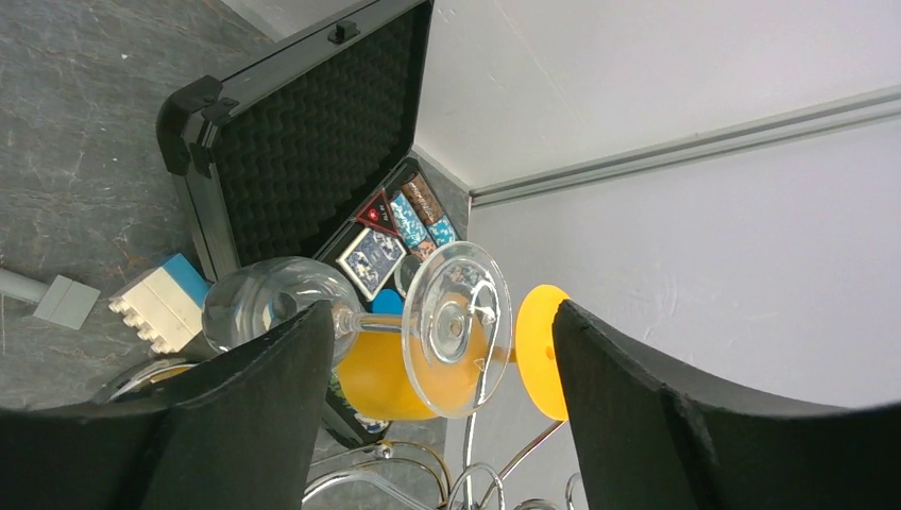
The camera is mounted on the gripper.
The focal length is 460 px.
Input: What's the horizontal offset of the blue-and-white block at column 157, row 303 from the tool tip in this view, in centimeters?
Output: 23.8 centimeters left
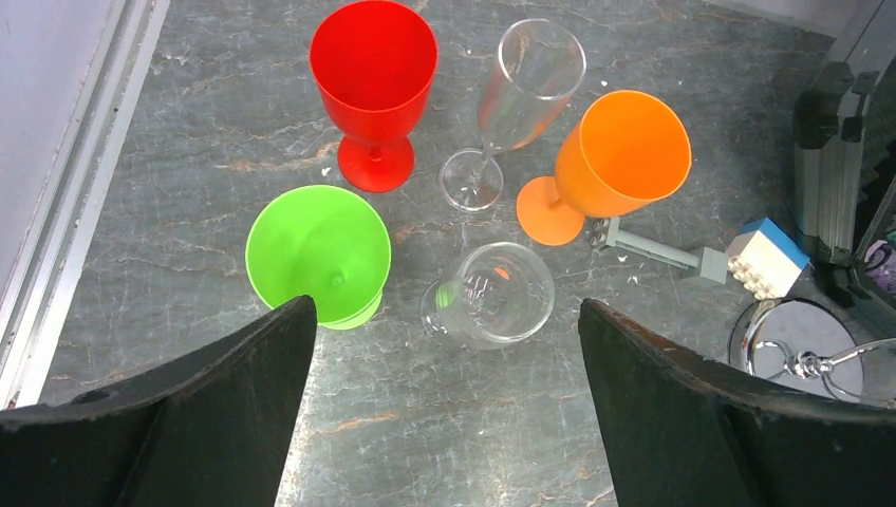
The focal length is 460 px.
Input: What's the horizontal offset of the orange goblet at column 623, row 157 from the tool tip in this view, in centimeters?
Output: 14.2 centimeters right
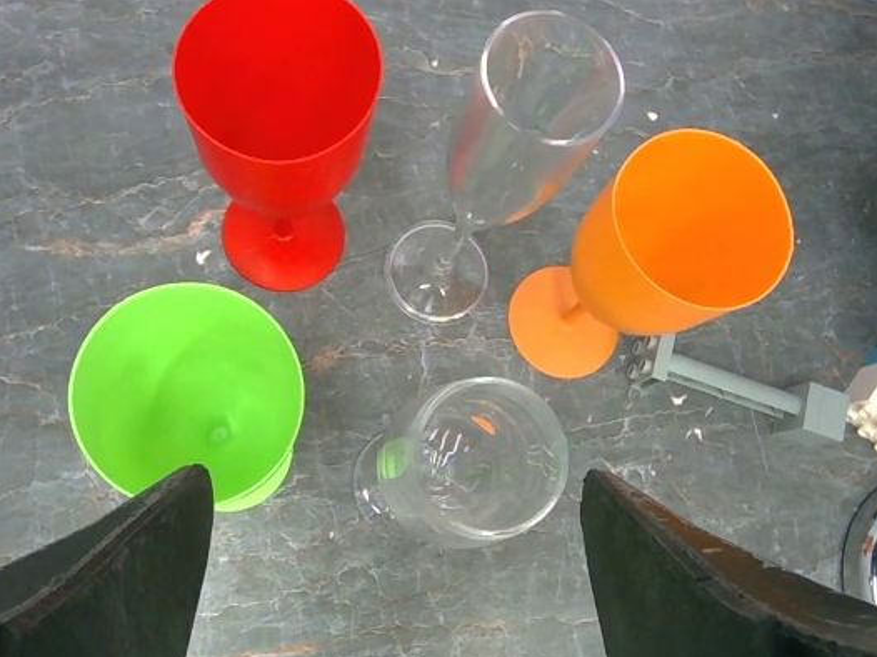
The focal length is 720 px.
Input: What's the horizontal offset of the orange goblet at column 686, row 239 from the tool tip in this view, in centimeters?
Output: 14.3 centimeters right
